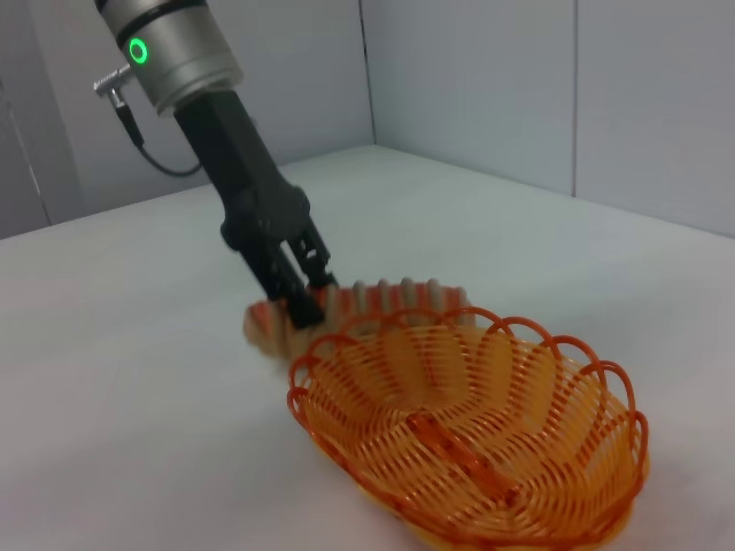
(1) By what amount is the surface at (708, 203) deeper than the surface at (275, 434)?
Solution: 16.8 centimetres
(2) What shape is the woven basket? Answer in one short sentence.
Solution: The basket is a rounded oval bowl with a looped rim.
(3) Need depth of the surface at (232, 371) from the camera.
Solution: 46.1 centimetres
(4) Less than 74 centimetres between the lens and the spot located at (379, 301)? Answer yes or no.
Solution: yes
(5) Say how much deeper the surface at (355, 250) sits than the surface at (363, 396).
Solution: 25.1 centimetres
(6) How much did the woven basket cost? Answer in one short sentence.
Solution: I can't tell the basket's price from the photo.
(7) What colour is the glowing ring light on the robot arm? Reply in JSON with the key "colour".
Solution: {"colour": "green"}
